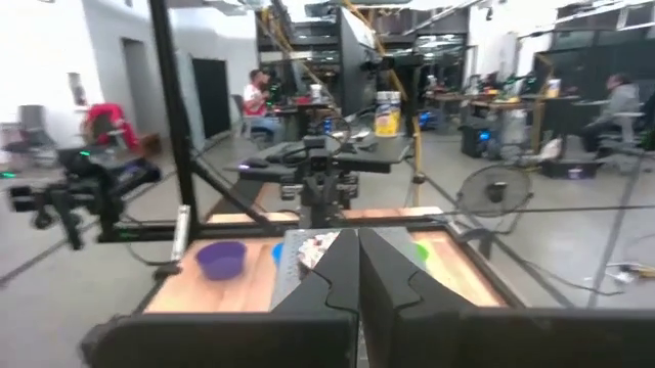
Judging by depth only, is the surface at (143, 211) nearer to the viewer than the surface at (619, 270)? No
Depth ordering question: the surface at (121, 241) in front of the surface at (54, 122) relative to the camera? Yes
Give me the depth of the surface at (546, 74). ~4.20m
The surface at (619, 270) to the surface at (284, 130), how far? ~3.04m
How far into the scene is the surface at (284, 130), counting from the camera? ~3.62m
